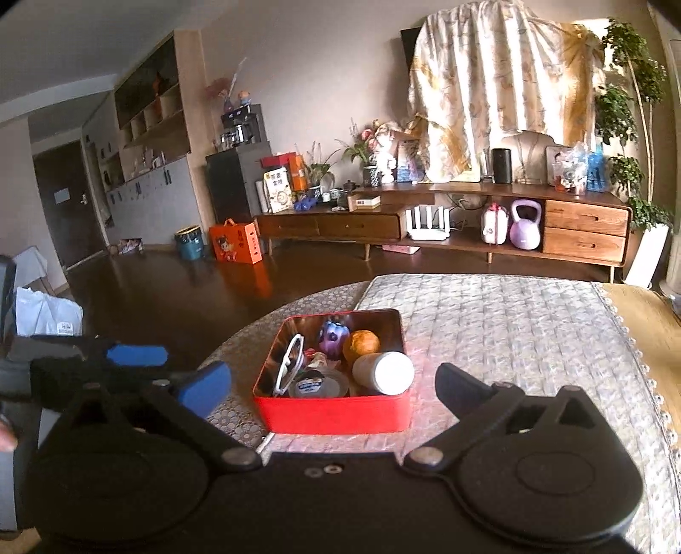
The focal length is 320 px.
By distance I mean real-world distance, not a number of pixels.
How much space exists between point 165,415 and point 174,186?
3282 mm

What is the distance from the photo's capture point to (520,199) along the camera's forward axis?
4.719 feet

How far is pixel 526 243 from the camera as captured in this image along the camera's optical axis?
1462 millimetres

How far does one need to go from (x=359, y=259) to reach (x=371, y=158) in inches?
26.89

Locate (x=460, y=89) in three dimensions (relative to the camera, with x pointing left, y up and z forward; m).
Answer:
(-0.709, 1.136, 1.424)

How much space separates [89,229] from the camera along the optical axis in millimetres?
4142

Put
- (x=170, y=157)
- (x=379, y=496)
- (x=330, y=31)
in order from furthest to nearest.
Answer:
1. (x=170, y=157)
2. (x=330, y=31)
3. (x=379, y=496)

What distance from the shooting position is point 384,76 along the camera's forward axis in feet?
5.595

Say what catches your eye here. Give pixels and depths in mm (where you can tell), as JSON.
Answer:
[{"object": "purple toy", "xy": [334, 337], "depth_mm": 450}, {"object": "long sideboard", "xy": [472, 243], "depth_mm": 1686}, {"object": "round tape tin", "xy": [317, 386], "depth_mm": 373}, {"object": "quilted grey mat", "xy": [511, 324], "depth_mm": 480}, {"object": "white bag", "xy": [47, 315]}, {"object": "white cap", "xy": [383, 373], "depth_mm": 308}]

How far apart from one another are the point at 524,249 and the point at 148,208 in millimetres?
3734

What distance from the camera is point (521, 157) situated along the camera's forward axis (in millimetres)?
1545

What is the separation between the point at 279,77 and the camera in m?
2.053

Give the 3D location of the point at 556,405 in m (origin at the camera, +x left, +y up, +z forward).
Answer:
(-0.063, -0.032, 0.069)

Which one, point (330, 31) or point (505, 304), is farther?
point (330, 31)

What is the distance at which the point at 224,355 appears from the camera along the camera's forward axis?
0.544 metres

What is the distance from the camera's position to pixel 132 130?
9.541 ft

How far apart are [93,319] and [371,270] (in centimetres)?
227.8

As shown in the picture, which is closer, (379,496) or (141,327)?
(379,496)
